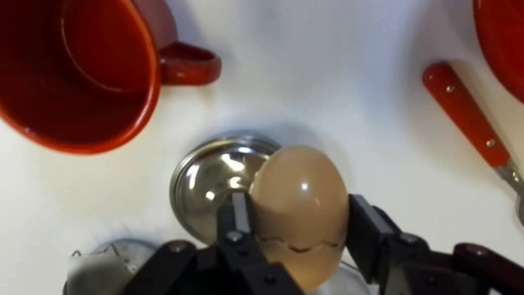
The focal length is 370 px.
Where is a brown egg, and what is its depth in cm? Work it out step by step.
Pixel: (298, 190)
Edge pixels: (291, 146), (312, 287)
Apparent span = sqrt((312 - 291)^2 + (287 - 146)^2) = 143 px
Real span: about 6.2 cm
Distance from the camera = focal length * real span / apparent span = 370 * 6.2 / 143 = 16.0 cm
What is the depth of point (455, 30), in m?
0.224
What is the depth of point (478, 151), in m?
0.250
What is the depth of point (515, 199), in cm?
27.8
